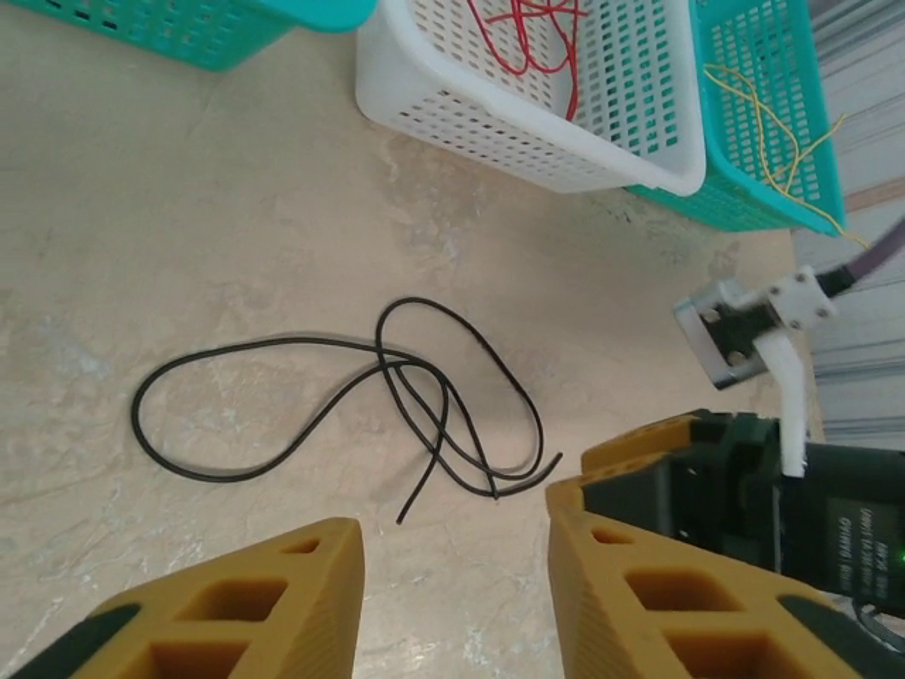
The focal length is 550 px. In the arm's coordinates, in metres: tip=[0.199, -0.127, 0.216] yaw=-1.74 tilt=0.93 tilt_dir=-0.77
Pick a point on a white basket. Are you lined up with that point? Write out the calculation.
White basket: at (431, 84)
Spot straight below the gripper: (183, 503)
Error right in the image ≈ 0.073 m
Error up in the image ≈ 0.206 m
Image right, in the arm's axes = (cos(yaw), sin(yaw)) = (cos(-1.74), sin(-1.74)) = (-0.168, -0.986)
Image up, in the arm's axes = (-sin(yaw), cos(yaw)) = (0.986, -0.168)
Move = error right · image right + error up · image up = 0.073 · (-0.168, -0.986) + 0.206 · (0.986, -0.168) = (0.191, -0.107) m
Target = tip + move = (0.199, -0.127) + (0.191, -0.107) = (0.390, -0.234) m
Length of the move = √(0.191² + (-0.107)²) = 0.219 m
Lined up (within 0.02 m)? 0.219 ≥ 0.02, so no
